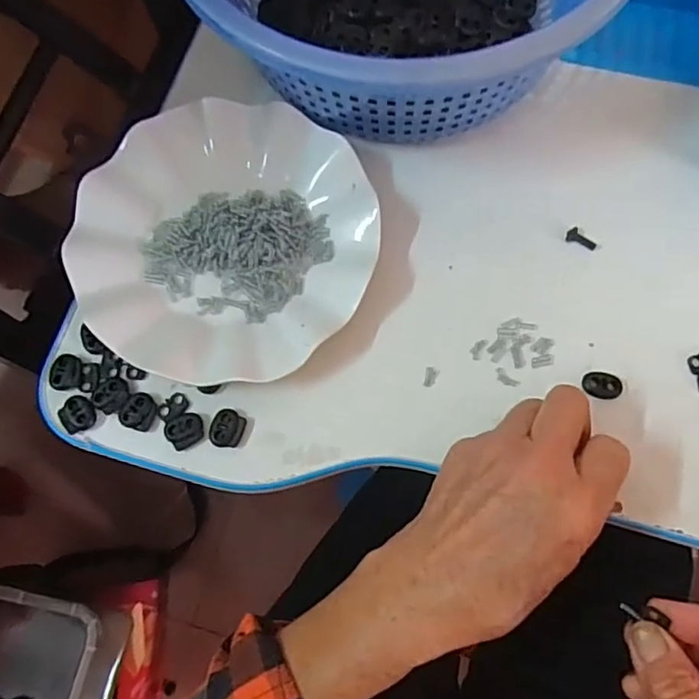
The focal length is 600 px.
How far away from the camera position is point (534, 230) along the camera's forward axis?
0.377m

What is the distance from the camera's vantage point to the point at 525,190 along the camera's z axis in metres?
0.386

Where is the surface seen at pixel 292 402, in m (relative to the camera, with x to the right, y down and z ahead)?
(-0.033, 0.031, 0.349)

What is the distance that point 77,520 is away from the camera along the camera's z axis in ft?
3.485

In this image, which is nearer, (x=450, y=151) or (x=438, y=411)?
(x=438, y=411)

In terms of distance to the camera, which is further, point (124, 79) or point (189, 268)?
point (124, 79)

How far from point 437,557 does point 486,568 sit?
0.022 m

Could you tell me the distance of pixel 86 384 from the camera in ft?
1.185

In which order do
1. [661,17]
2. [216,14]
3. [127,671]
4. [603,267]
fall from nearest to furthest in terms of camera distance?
[216,14]
[603,267]
[661,17]
[127,671]

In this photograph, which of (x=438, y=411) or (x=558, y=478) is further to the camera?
(x=438, y=411)

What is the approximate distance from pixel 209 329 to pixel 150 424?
0.208 feet

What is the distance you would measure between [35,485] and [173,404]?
0.814 metres

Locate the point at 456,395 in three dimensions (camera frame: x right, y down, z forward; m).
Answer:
(0.062, 0.026, 0.347)

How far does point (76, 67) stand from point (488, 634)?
54.3 cm

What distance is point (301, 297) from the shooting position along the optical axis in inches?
14.34

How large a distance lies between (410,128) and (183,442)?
230mm

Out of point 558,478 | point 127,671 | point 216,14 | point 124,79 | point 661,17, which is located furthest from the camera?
point 127,671

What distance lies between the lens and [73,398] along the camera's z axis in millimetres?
356

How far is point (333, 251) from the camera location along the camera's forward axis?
370 mm

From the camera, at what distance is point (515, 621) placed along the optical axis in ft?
0.862

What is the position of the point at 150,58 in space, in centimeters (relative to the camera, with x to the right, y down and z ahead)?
(-19.0, -27.8, 58.1)

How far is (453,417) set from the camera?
34.4cm

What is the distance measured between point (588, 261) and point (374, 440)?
17.1 cm
